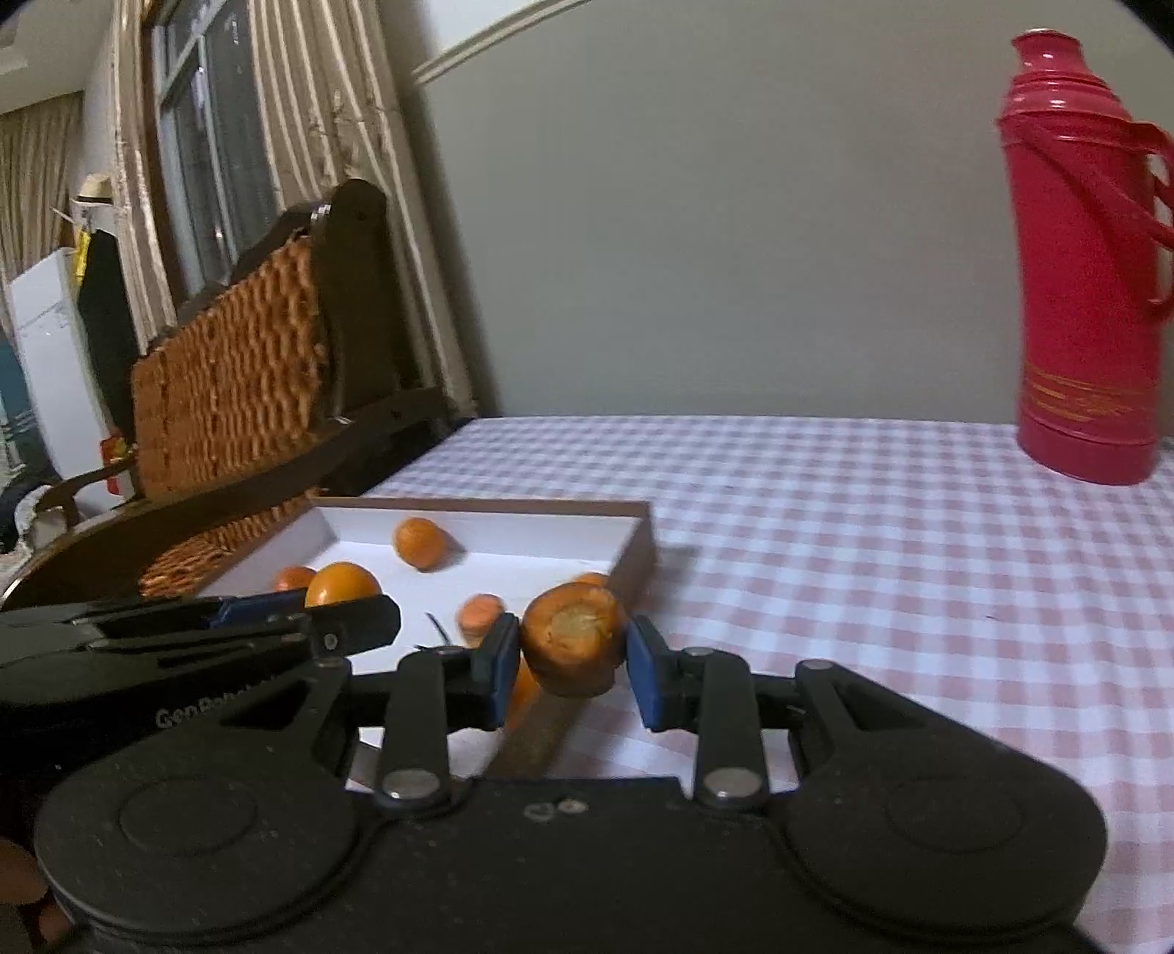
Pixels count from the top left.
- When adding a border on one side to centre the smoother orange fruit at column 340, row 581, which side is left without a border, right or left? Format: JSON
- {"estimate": "right"}
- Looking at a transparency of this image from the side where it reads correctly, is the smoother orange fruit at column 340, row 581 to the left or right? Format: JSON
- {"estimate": "left"}
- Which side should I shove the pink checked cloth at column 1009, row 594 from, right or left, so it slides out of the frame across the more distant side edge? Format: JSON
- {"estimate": "right"}
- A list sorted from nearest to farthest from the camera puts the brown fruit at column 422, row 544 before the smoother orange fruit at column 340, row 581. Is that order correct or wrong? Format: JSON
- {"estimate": "wrong"}
